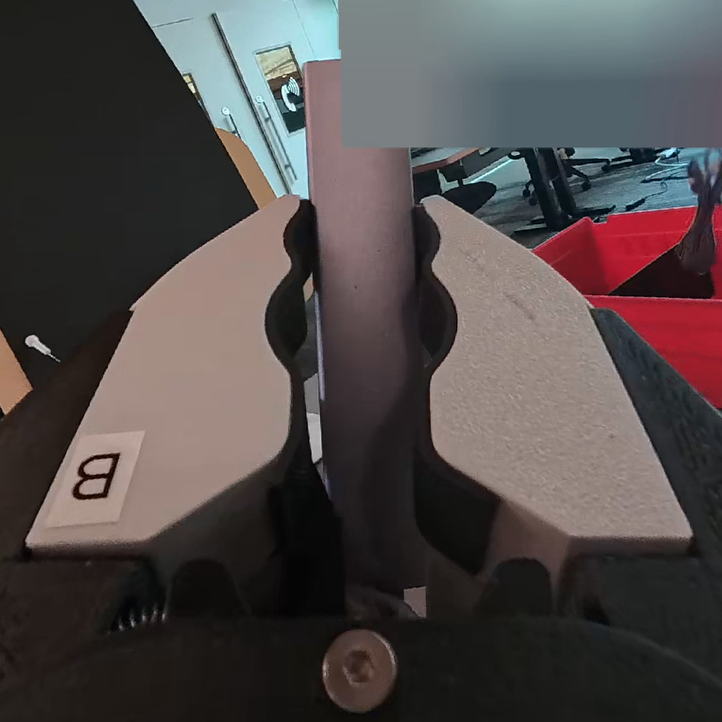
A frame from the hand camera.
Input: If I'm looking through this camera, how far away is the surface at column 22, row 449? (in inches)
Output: 3.2 inches
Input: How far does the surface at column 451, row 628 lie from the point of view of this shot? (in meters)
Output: 0.058 meters
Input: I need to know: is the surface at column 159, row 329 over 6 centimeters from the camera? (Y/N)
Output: Y
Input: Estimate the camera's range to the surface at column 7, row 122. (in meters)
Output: 0.576 meters
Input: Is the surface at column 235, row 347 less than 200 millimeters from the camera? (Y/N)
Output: Y
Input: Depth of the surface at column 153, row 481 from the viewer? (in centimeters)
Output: 7.6 centimeters
